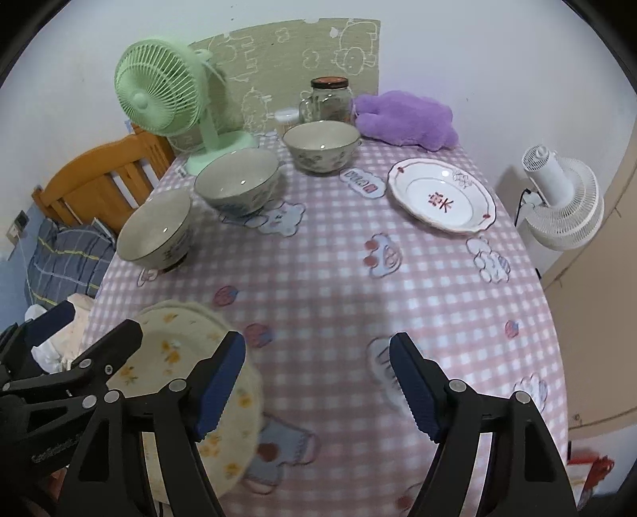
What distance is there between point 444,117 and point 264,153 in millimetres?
384

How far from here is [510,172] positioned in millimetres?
537

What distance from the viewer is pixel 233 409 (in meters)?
0.167

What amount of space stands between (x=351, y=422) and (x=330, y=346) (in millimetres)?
80

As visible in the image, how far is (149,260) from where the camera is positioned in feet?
0.798

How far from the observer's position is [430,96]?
41.6 centimetres

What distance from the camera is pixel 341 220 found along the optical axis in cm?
33.1

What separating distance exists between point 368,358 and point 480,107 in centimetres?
63.7

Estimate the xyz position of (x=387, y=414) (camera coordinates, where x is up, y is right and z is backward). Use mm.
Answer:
(-133, 66, -195)

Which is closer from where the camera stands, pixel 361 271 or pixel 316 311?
pixel 316 311

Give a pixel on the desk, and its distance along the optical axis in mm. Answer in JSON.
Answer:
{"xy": [398, 286], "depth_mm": 269}

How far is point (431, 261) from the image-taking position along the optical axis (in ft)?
0.934

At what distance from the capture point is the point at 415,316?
247 mm

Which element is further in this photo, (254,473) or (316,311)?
(316,311)

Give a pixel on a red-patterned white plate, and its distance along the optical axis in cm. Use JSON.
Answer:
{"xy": [442, 201], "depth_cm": 33.7}

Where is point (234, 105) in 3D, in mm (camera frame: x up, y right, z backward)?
(399, -195, -462)

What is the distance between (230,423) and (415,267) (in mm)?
258

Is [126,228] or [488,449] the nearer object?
[488,449]

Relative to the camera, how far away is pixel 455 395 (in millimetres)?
66
